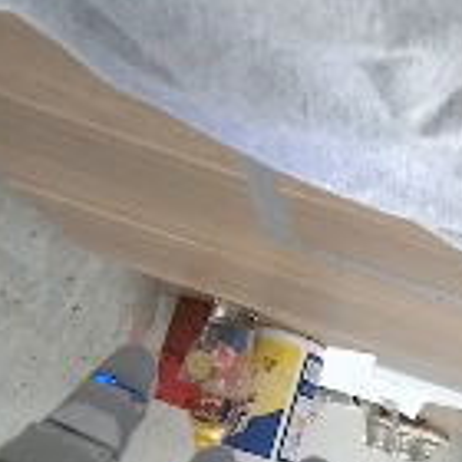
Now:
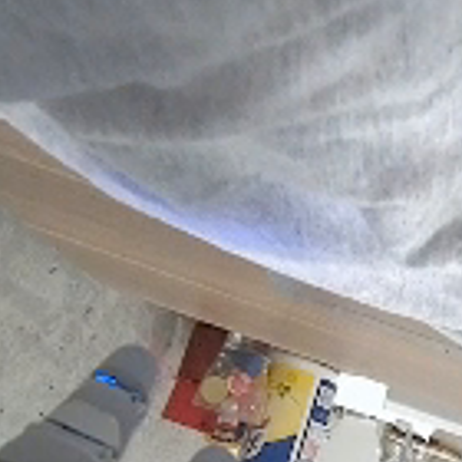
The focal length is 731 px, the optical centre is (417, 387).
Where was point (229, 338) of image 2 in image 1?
[214, 310]
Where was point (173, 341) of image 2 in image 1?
[156, 317]
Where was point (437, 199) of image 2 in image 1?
[453, 53]
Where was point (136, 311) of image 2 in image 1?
[120, 283]
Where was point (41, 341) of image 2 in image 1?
[23, 307]
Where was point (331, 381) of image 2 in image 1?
[318, 355]
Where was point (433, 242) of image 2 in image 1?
[447, 107]
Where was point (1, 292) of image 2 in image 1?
out of view
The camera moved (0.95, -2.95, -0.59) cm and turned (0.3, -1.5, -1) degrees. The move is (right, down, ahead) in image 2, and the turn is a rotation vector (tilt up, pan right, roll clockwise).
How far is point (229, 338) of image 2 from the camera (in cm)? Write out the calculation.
Match in image 1: (214, 310)
Lens distortion: small, but non-square pixels can throw off triangulation
Depth: about 95.1 cm
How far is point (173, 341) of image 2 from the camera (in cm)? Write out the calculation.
Match in image 1: (156, 317)
Lens distortion: small, but non-square pixels can throw off triangulation
Depth: about 104.1 cm
